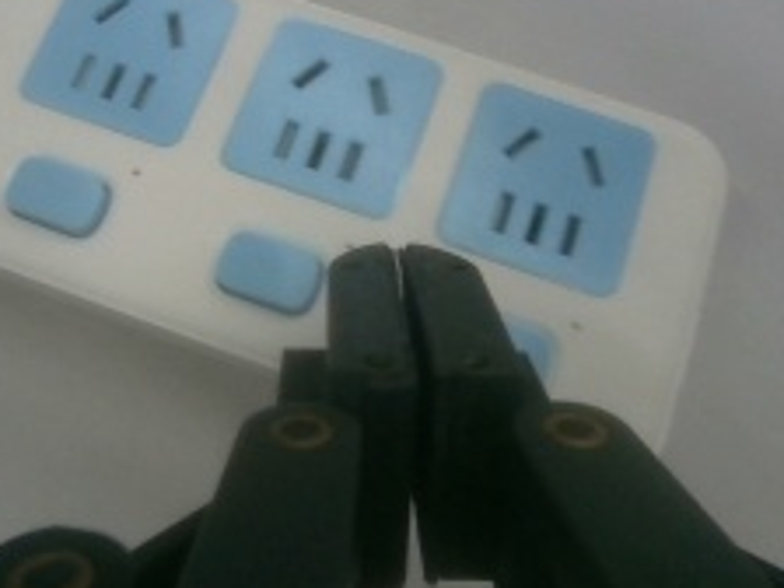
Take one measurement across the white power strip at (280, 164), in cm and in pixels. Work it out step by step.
Physical span ≈ 6.9 cm
Endpoints: (222, 352), (328, 11)
Span in the image = sqrt((328 - 222)^2 + (352 - 11)^2) = 357 px
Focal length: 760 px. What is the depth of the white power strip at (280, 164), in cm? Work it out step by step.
Depth = focal length * physical span / span in the image = 760 * 6.9 / 357 = 14.7 cm
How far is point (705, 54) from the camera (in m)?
0.179
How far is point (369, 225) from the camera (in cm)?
13.8
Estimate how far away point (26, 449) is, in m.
0.157
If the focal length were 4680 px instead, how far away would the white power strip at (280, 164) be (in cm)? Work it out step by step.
Depth = focal length * physical span / span in the image = 4680 * 6.9 / 357 = 90.5 cm
